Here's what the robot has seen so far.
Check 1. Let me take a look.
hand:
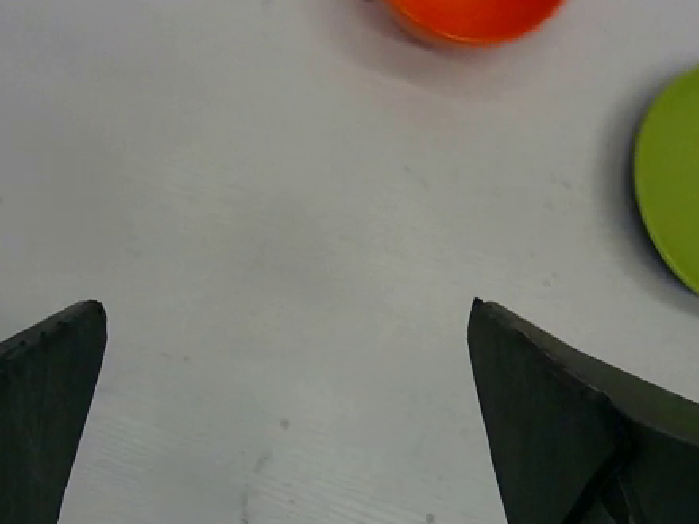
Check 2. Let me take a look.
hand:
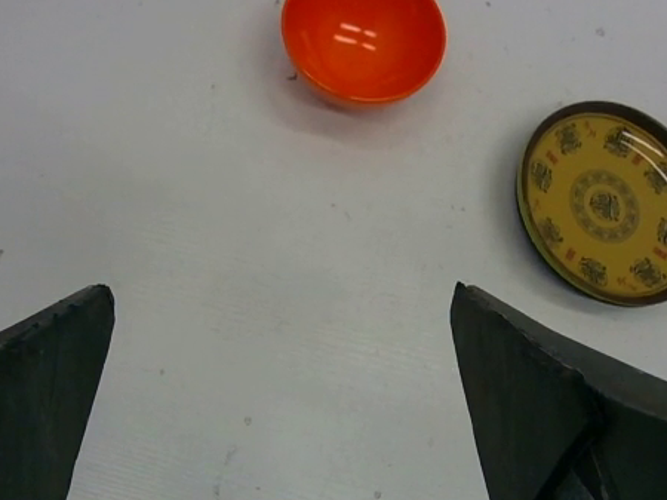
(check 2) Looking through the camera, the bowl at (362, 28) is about 41.5 centimeters away.
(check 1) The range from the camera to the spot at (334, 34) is 35.0 centimeters.
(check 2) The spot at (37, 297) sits 35.9 centimeters from the camera.
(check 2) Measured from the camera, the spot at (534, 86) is 45.6 centimeters away.
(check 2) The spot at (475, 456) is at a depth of 37.8 centimeters.
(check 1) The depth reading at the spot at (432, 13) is 34.4 centimeters.
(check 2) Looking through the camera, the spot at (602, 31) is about 48.1 centimeters away.
